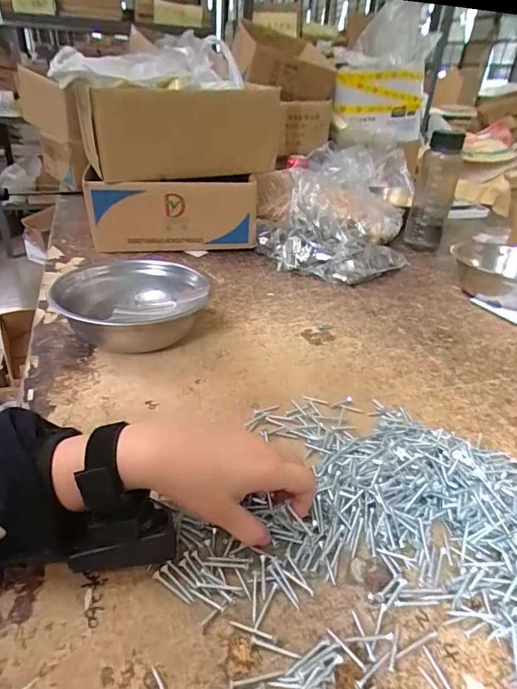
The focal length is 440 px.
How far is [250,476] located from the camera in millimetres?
323

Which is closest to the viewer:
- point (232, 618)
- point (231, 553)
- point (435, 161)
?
point (232, 618)

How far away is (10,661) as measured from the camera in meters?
0.268

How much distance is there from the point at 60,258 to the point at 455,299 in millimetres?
703

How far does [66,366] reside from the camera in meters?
0.527

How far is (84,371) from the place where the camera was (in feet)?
1.709

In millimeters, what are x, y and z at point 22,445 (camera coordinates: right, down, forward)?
(-157, 67, 296)

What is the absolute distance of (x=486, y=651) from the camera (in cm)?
29.6

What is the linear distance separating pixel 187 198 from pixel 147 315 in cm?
40.3

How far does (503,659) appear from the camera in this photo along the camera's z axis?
0.293 meters

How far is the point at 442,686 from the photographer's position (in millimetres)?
277

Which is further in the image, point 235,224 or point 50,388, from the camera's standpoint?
point 235,224

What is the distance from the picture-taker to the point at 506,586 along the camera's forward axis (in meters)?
0.328

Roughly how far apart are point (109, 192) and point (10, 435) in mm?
603

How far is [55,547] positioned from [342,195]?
3.121ft

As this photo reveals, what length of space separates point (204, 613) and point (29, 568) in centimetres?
12.9

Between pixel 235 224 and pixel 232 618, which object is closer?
pixel 232 618

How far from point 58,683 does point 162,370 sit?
31.9cm

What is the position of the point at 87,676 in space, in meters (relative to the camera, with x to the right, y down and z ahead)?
(-0.102, 0.199, 0.265)

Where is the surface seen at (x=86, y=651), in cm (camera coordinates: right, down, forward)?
(-10.8, 19.1, 27.7)

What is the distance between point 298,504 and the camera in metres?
0.356

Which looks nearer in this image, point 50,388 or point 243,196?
point 50,388

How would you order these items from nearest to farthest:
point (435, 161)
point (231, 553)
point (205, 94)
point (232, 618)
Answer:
1. point (232, 618)
2. point (231, 553)
3. point (205, 94)
4. point (435, 161)
